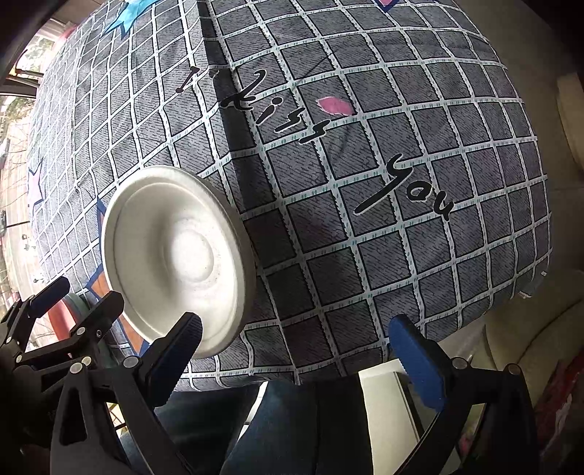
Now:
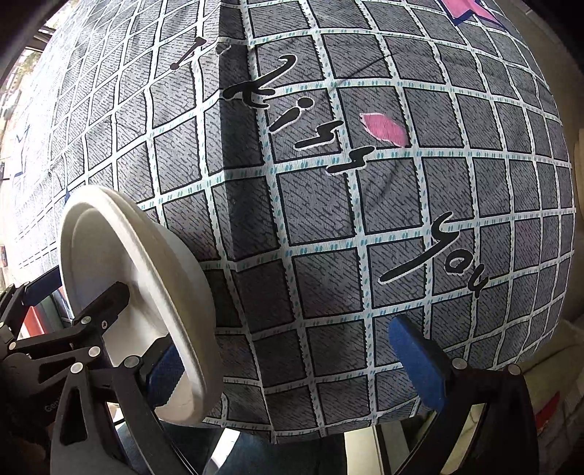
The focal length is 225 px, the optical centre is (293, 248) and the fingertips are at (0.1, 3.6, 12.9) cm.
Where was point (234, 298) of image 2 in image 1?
[248, 244]
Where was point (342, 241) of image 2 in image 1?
[319, 187]
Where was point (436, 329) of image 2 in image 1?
[416, 250]
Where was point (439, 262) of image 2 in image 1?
[401, 193]
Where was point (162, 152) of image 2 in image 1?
[182, 151]
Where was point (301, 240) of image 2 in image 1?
[290, 192]
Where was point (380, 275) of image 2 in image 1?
[354, 208]
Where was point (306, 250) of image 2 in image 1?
[295, 198]
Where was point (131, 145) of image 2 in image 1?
[155, 151]
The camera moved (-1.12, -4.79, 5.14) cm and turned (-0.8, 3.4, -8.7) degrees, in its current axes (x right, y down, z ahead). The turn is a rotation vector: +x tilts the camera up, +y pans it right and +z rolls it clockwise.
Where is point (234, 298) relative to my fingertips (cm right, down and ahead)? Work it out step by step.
In image 1: (248, 244)
Lens distortion: small
Corrected for the turn = (248, 244) rotated by (0.8, -3.4, 8.7) degrees = (235, 233)
Shift in y = 233 - 298 = -65 px
Pixels from centre = 233 - 248 = -15 px
Depth = (focal length * move down - pixels from centre * move ahead) / shift = (225 * (-4.79) - (-15) * 5.14) / (-65) = (-1077.75 - (-77.1)) / (-65) = -1000.65 / (-65) = 15.4 cm
Right of the camera: about -4.2 cm
Down from the camera: about 3.5 cm
From the fingertips = (right, down, depth) - fingertips = (-4.2, 3.5, 15.4) - (0.1, 3.6, 12.9) = (-4.3, -0.1, 2.5) cm
Would the fingertips close on that exact spot? no
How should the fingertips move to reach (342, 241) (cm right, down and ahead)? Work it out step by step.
In image 1: (319, 187)
Lens distortion: small
Corrected for the turn = (319, 187) rotated by (0.8, -3.4, 8.7) degrees = (315, 188)
Shift in y = 188 - 241 = -53 px
Pixels from centre = 188 - 248 = -60 px
Depth = (focal length * move down - pixels from centre * move ahead) / shift = (225 * (-4.79) - (-60) * 5.14) / (-53) = (-1077.75 - (-308.4)) / (-53) = -769.35 / (-53) = 14.5 cm
Right of the camera = (x - centre x) * depth / focal length = (342 - 293) * 14.5 / 225 = 3.2 cm
Down from the camera = (y - centre y) * depth / focal length = (241 - 248) * 14.5 / 225 = -0.5 cm
From the fingertips = (right, down, depth) - fingertips = (3.2, -0.5, 14.5) - (0.1, 3.6, 12.9) = (3.1, -4.1, 1.6) cm
Would the fingertips close on that exact spot? no
